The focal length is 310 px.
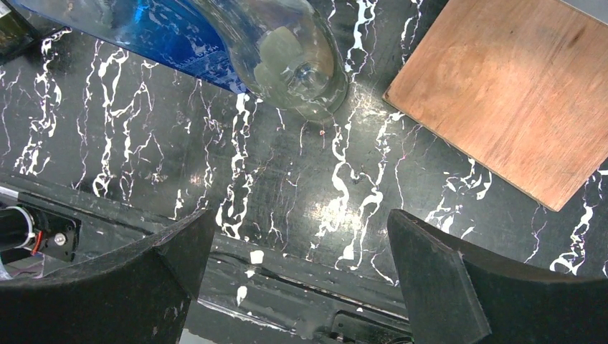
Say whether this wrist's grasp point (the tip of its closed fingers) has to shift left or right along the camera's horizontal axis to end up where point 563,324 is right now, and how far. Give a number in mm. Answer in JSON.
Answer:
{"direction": "right", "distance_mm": 47}

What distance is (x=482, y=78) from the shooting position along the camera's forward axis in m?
0.327

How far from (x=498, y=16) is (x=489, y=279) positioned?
35.1 centimetres

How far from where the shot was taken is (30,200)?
49.2 centimetres

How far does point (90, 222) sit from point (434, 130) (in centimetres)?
50.4

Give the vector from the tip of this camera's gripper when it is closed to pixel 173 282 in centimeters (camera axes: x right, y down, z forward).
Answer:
(-4.1, 1.6, -4.7)

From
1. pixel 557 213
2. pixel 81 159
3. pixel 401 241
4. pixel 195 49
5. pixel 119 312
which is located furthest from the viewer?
pixel 81 159

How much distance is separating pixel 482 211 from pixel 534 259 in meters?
0.076

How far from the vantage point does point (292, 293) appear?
408 millimetres

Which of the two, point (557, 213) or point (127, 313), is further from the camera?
point (557, 213)

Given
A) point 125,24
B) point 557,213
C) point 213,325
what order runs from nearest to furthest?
point 125,24 → point 557,213 → point 213,325

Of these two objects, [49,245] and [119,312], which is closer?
[119,312]

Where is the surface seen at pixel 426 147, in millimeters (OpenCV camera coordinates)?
(141, -31, 357)

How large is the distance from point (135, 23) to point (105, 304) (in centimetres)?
18.9

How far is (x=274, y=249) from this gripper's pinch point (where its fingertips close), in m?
0.272

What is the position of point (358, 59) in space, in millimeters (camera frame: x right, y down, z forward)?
(64, -137, 365)

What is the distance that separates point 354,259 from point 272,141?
0.180 meters

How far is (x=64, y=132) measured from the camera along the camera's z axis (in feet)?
1.528

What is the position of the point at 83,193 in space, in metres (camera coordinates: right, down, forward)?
(-0.337, 0.027, 0.469)

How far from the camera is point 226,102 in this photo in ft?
1.331

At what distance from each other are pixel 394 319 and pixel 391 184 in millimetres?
168

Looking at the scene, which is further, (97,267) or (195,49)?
(195,49)

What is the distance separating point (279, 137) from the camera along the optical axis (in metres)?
0.394

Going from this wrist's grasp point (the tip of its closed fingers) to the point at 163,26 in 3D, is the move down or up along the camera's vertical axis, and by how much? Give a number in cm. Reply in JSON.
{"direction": "up", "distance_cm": 12.0}

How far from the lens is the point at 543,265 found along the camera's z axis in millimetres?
340

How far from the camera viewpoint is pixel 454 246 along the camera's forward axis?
9.4 centimetres

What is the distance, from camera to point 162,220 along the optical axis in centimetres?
44.4
